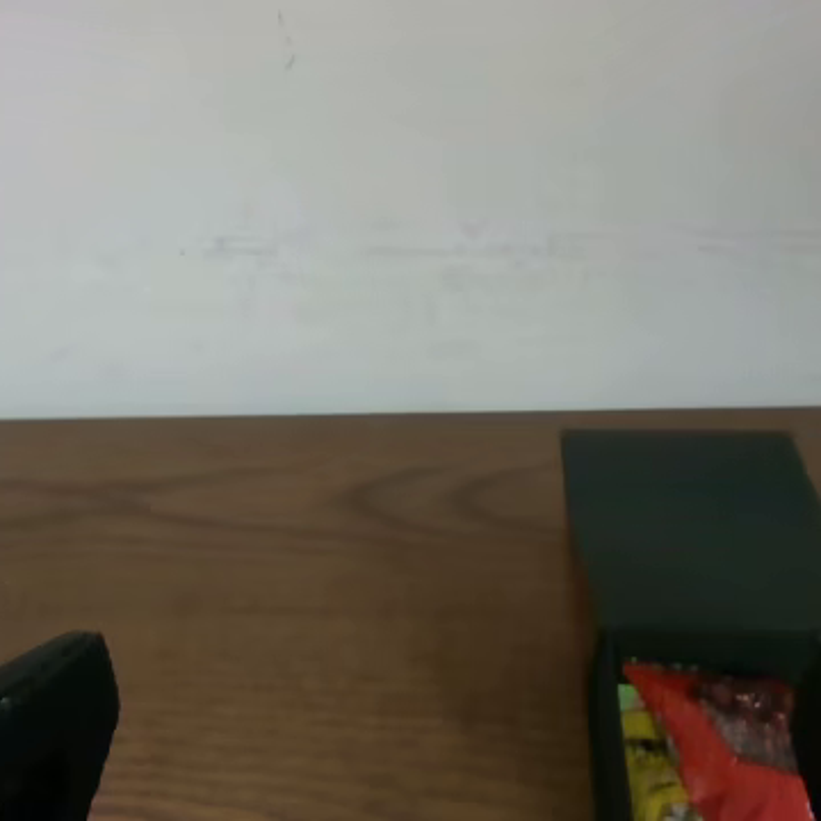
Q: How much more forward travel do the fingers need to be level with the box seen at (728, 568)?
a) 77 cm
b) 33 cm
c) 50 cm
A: b)
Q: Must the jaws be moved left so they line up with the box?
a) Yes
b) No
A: b)
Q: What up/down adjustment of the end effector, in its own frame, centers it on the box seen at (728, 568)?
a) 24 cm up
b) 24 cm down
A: b)
